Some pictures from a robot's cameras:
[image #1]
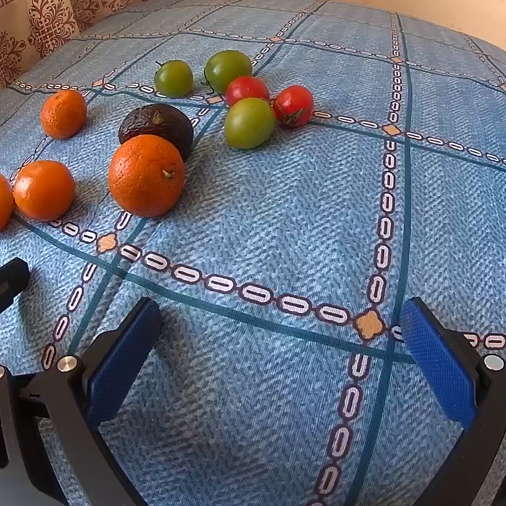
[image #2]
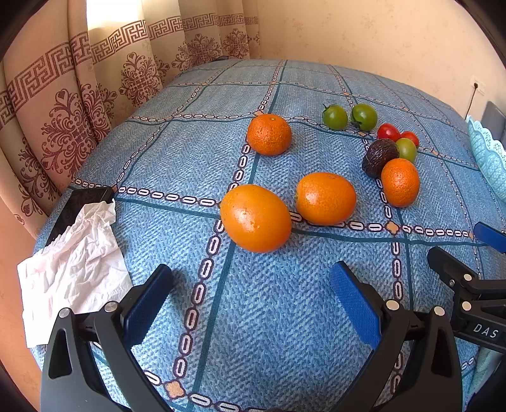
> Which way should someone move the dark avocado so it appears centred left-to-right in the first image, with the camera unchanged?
Right
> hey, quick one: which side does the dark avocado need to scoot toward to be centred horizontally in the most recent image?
Left
